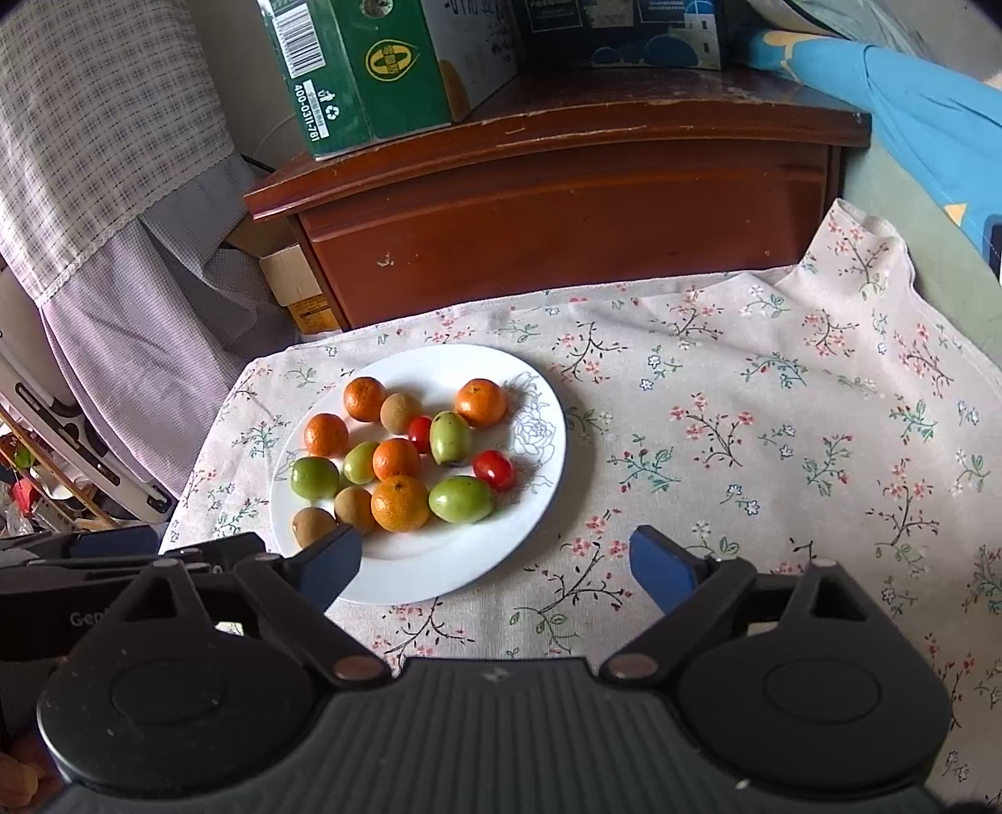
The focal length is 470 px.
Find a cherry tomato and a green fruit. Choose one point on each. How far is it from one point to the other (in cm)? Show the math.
Cherry tomato: at (492, 468), depth ≈ 26.4 cm
Green fruit: at (461, 498), depth ≈ 25.0 cm
Offset across the image ≈ 2.3 cm
Depth offset = 26.4 - 25.0 = 1.4 cm
Distance = √(offset across the image² + depth offset²) = √(2.3² + 1.4²) = 2.7 cm
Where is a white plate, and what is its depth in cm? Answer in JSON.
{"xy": [433, 561], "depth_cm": 25.0}
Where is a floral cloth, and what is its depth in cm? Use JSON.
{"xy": [777, 419], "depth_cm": 26.3}
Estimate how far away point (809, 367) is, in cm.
28.1
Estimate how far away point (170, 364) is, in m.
0.505
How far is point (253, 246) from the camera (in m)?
0.522
